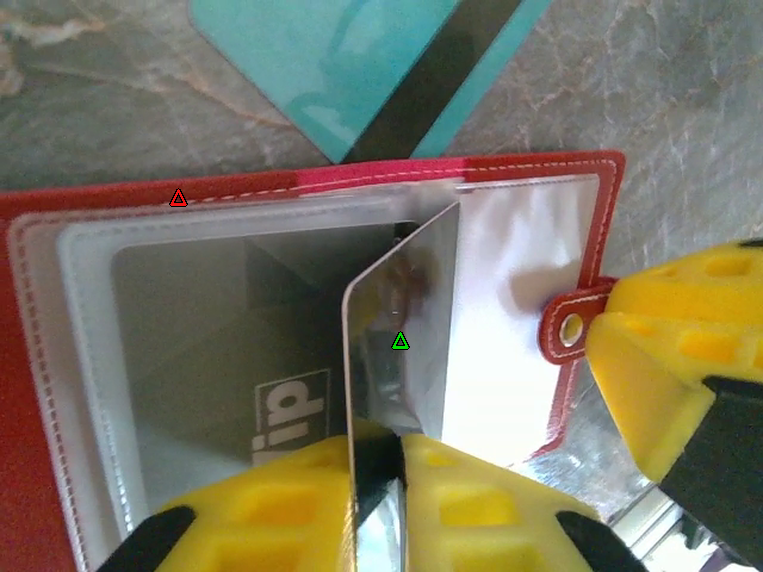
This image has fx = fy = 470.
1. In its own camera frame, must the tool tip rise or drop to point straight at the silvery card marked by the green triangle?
up
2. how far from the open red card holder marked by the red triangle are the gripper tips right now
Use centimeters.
6.2
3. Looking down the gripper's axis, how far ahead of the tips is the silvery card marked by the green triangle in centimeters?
0.9
